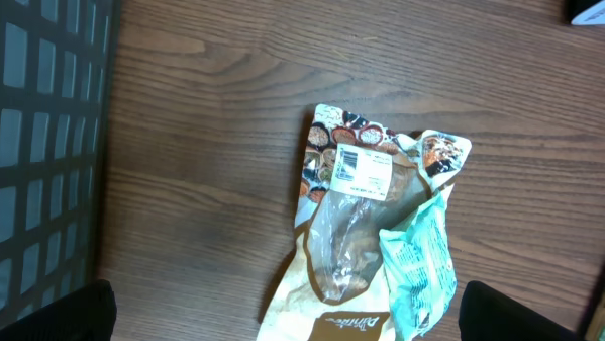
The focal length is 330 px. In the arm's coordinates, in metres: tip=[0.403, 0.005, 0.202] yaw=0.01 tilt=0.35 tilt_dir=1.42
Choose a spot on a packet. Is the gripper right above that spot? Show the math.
Packet: pixel (366, 291)
Where the gripper would land: (268, 194)
Offset right in the image ≈ 0.087 m
Offset up in the image ≈ -0.084 m
Image right, in the arm's axes = (cos(yaw), sin(yaw)) = (cos(0.01), sin(0.01)) = (1.000, 0.010)
Image up, in the arm's axes = (-sin(yaw), cos(yaw)) = (-0.010, 1.000)
Move = offset right × image right + offset up × image up = 0.087 × (1.000, 0.010) + (-0.084) × (-0.010, 1.000) = (0.088, -0.083) m
Goal = tip + move = (0.403, 0.005) + (0.088, -0.083) = (0.491, -0.078) m
Distance to move = √(0.088² + (-0.083)²) = 0.121 m
Lined up (within 0.02 m)? 0.121 ≥ 0.02, so no
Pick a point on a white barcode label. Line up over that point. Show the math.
White barcode label: pixel (361, 178)
Where the gripper would land: (268, 194)
Offset right in the image ≈ 0.076 m
Offset up in the image ≈ 0.018 m
Image right, in the arm's axes = (cos(yaw), sin(yaw)) = (cos(0.01), sin(0.01)) = (1.000, 0.010)
Image up, in the arm's axes = (-sin(yaw), cos(yaw)) = (-0.010, 1.000)
Move = offset right × image right + offset up × image up = 0.076 × (1.000, 0.010) + 0.018 × (-0.010, 1.000) = (0.076, 0.019) m
Goal = tip + move = (0.403, 0.005) + (0.076, 0.019) = (0.479, 0.024) m
Distance to move = √(0.076² + 0.019²) = 0.078 m
Lined up already (within 0.02 m)? 0.078 ≥ 0.02, so no
